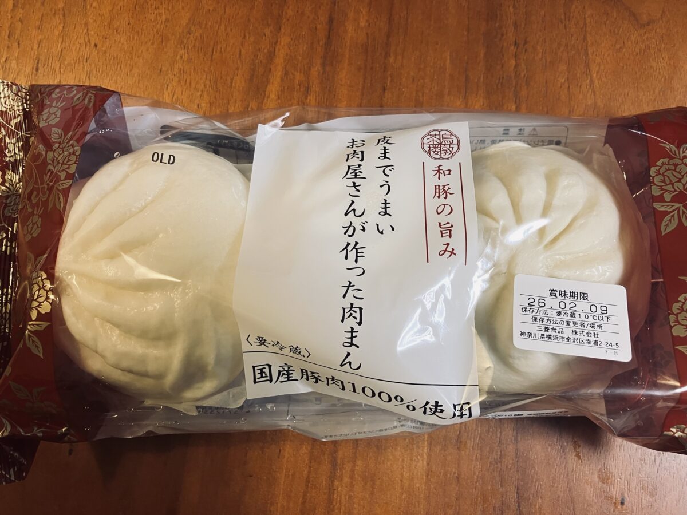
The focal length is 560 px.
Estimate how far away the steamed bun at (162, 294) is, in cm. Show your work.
Opposite edges: (154, 143), (154, 403)
Actual size ~ 10.4 cm
Size in the image = 403 - 143 = 260 px
Depth = focal length * actual size / size in the image = 560 * 10.4 / 260 = 22.4 cm
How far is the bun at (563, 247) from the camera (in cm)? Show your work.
Opposite edges: (561, 147), (561, 391)
Actual size ~ 9.7 cm
Size in the image = 391 - 147 = 244 px
Depth = focal length * actual size / size in the image = 560 * 9.7 / 244 = 22.3 cm
